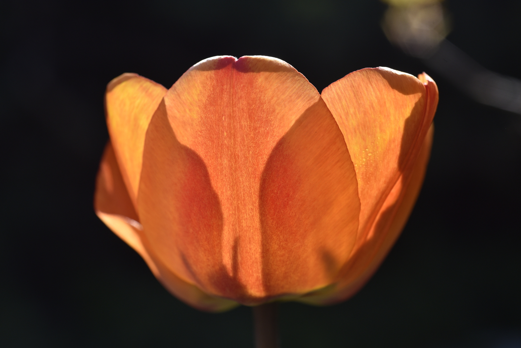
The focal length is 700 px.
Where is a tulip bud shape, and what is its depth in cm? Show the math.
Location: (263, 178)
Endpoints: (97, 191), (428, 160)
Span in the image = sqrt((428 - 97)^2 + (191 - 160)^2) = 332 px
True span ≈ 6.8 cm
Distance from the camera = focal length * true span / span in the image = 700 * 6.8 / 332 = 14.3 cm
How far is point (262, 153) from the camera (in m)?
0.138
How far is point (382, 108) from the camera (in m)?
0.140
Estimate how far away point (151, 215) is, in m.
0.153
